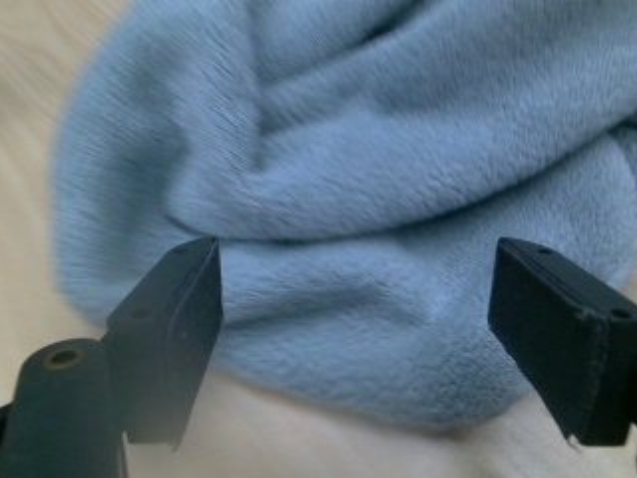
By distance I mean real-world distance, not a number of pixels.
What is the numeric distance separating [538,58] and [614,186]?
5.3 cm

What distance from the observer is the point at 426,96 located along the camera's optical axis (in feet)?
0.544

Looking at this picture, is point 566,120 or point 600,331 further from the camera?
point 566,120

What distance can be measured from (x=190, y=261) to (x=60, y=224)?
10.8cm

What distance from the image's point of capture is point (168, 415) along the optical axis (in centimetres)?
6.9

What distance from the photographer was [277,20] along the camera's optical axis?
0.186 meters

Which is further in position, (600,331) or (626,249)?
(626,249)

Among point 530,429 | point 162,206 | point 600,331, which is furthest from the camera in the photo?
point 162,206

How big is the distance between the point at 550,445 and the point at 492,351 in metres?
0.032

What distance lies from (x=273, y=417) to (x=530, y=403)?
0.082 m

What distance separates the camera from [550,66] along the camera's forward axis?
152 mm

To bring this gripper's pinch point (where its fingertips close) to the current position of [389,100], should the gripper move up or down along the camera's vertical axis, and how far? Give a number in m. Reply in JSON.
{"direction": "up", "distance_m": 0.061}

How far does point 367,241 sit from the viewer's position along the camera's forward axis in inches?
6.21

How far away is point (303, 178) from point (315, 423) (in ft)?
0.280

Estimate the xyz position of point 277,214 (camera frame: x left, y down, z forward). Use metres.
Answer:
(0.015, -0.009, 0.159)

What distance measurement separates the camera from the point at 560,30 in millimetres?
149

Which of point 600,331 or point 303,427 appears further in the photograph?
point 303,427

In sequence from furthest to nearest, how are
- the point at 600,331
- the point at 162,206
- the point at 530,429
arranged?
the point at 162,206
the point at 530,429
the point at 600,331

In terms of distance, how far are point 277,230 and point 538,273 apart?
9.9 cm

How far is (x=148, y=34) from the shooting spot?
16.8 cm

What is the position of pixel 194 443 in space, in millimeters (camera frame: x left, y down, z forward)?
(42, 68, 144)

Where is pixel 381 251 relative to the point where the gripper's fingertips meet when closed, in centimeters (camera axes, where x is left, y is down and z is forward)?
(-1.4, -0.2, 4.2)

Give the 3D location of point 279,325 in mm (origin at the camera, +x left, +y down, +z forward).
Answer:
(14, 31, 155)

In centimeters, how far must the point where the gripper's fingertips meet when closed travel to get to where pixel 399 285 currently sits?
4.1

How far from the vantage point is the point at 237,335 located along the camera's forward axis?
0.156 meters

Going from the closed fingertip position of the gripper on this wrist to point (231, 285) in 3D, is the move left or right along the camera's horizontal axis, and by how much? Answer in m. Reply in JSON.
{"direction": "left", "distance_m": 0.039}

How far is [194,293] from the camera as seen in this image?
0.079m
